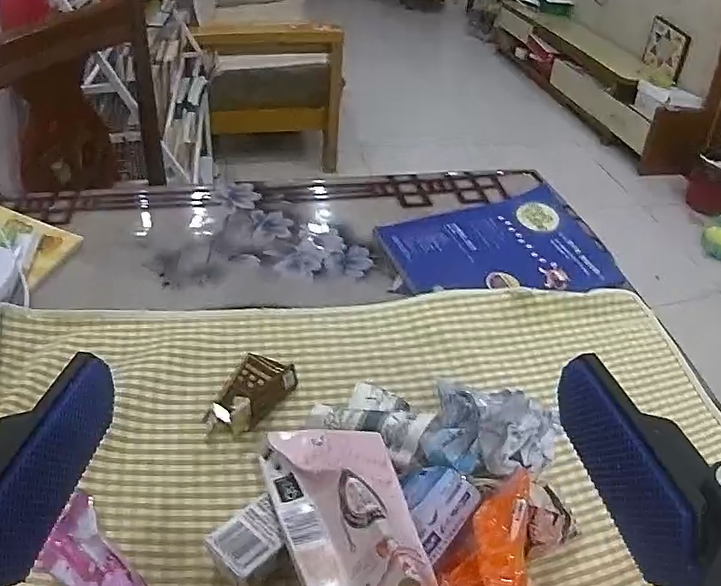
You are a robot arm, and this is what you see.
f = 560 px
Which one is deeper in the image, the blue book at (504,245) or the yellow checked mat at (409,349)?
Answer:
the blue book
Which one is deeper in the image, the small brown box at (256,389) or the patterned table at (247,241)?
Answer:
the patterned table
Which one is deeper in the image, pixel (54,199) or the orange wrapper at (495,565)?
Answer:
pixel (54,199)
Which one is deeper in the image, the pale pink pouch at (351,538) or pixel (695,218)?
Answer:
pixel (695,218)
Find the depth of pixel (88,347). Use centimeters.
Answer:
about 47.4 centimeters
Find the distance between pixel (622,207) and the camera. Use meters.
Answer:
about 2.180 meters
